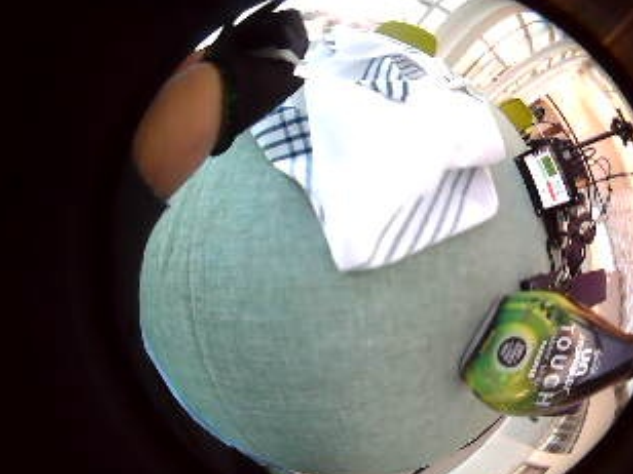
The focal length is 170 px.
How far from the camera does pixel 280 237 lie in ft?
0.415

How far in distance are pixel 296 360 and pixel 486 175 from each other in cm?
24.3

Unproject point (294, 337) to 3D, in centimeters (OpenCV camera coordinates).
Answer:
(-2.1, 7.1, 10.9)

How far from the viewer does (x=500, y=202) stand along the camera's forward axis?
10.5 centimetres

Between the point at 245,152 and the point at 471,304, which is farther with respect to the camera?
the point at 245,152

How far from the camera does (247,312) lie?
11.8 centimetres

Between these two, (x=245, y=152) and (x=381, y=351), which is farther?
(x=245, y=152)

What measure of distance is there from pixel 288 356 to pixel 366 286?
80 mm

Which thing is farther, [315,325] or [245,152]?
[245,152]

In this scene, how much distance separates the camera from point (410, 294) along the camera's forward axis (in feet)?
0.344

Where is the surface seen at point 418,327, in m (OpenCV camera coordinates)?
(0.071, 0.070, 0.098)

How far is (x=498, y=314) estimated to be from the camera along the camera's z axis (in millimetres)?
70

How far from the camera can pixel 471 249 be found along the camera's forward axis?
0.104 metres

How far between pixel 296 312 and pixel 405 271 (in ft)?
0.277

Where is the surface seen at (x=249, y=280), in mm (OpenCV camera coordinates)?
(-53, 31, 123)

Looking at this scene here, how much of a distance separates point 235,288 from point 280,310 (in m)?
0.042

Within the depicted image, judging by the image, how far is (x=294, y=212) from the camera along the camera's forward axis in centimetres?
13.0

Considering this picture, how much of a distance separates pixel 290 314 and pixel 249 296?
3.5 centimetres

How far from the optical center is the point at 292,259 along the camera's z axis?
121mm

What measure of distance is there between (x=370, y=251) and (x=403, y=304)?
48 mm

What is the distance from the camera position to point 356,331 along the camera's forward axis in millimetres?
105
